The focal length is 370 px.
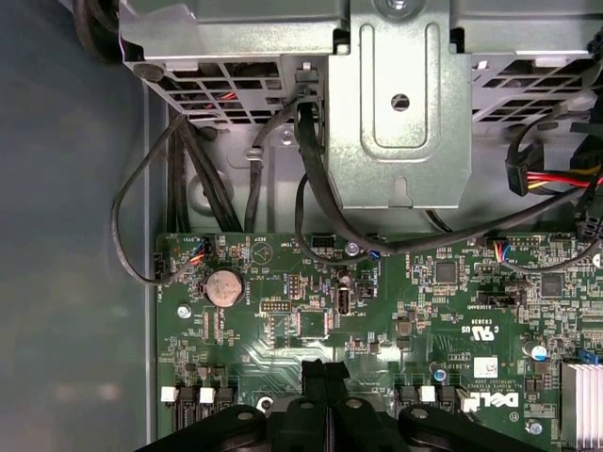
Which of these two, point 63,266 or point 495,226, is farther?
point 495,226

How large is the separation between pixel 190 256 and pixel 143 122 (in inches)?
3.04

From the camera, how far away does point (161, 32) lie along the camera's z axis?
0.422ft

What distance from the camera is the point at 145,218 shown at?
0.201 meters

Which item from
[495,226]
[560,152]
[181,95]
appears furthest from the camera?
[560,152]

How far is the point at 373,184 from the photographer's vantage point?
125 mm

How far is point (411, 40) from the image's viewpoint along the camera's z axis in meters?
0.124

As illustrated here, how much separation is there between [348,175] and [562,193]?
13.0cm

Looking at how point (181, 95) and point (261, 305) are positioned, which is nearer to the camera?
point (181, 95)

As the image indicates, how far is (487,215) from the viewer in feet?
0.714

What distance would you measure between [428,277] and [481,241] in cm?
3.5

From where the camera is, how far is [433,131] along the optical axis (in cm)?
12.4

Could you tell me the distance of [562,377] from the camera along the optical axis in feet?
0.668

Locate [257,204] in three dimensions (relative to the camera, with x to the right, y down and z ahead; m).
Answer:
(-0.026, -0.016, 0.224)

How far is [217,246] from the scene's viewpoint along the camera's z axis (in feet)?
0.687

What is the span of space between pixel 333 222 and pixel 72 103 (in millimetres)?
110

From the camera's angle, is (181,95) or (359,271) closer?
(181,95)

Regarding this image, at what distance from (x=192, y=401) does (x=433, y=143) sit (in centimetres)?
17.4

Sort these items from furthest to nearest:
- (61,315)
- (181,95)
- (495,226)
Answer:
(495,226)
(181,95)
(61,315)

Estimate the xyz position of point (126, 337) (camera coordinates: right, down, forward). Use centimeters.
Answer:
(-8.7, 5.3, 18.3)

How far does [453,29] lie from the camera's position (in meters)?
0.128

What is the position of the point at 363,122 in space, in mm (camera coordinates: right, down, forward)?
(21, -36, 125)

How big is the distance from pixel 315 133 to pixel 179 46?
0.056m
